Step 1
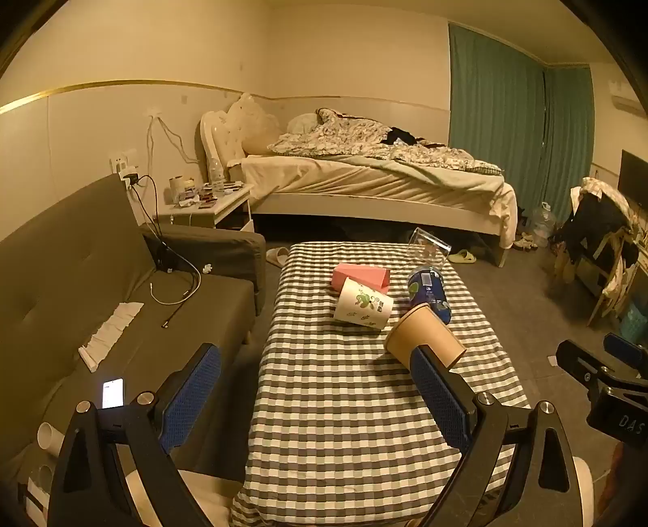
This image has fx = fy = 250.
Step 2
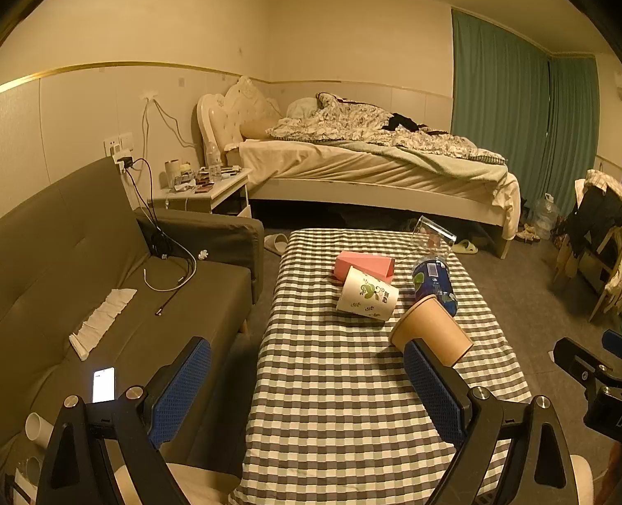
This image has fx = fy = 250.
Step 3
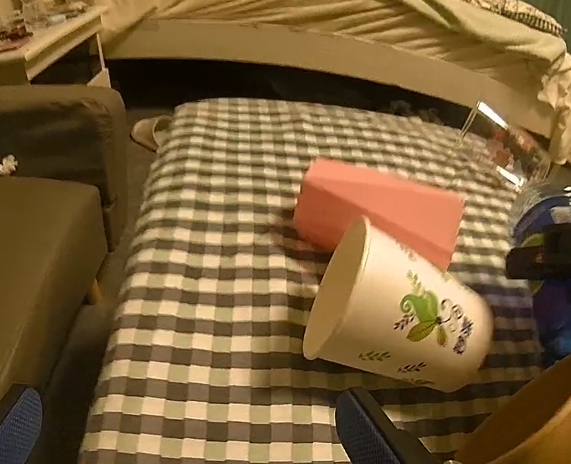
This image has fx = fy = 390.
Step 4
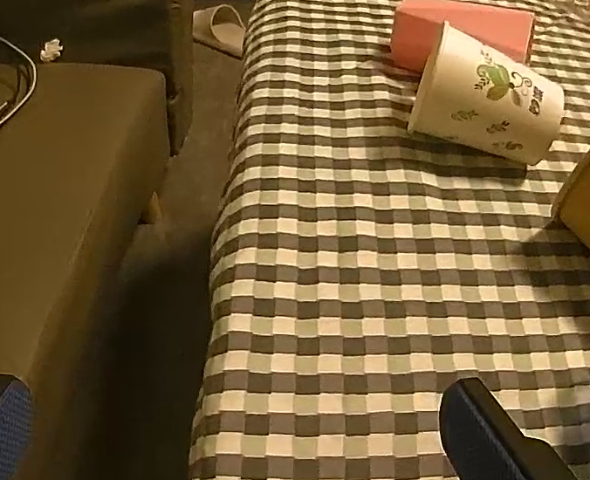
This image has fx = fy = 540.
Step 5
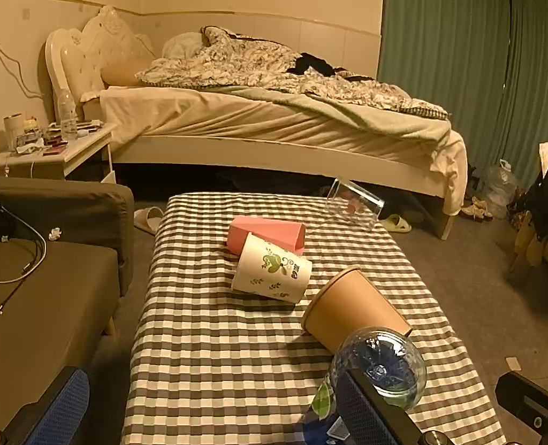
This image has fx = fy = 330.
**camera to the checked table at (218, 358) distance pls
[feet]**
About 1.0 feet

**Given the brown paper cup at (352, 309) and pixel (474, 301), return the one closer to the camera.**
The brown paper cup at (352, 309)

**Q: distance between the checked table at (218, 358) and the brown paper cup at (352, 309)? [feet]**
About 0.5 feet

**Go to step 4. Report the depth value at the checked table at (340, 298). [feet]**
About 0.8 feet

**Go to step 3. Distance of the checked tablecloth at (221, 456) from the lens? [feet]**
About 0.5 feet

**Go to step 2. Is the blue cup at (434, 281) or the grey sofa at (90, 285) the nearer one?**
The blue cup

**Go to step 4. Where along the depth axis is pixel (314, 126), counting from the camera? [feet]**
About 1.1 feet

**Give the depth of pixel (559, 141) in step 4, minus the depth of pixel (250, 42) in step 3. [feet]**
-2.7 feet

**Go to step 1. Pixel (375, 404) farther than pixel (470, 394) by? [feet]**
About 0.7 feet

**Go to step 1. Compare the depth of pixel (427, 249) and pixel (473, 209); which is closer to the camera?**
Pixel (427, 249)

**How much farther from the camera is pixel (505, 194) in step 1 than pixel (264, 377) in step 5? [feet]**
3.0 feet

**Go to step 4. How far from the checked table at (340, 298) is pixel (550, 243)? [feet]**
About 0.4 feet

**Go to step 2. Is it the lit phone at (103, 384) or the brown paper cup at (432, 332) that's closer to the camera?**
The brown paper cup

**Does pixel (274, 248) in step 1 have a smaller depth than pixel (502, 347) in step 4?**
No

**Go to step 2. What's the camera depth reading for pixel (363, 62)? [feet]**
About 7.2 feet

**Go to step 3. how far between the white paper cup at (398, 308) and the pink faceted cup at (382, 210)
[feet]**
About 0.2 feet

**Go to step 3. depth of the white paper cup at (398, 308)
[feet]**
About 0.5 feet

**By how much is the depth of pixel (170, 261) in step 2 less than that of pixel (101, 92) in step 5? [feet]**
1.6 feet

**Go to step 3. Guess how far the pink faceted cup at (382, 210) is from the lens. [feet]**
About 0.7 feet

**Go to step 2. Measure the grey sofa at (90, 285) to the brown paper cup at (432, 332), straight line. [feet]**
About 3.1 feet

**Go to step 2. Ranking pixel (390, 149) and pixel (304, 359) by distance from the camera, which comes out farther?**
Pixel (390, 149)

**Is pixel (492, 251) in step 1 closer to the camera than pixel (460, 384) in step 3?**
No

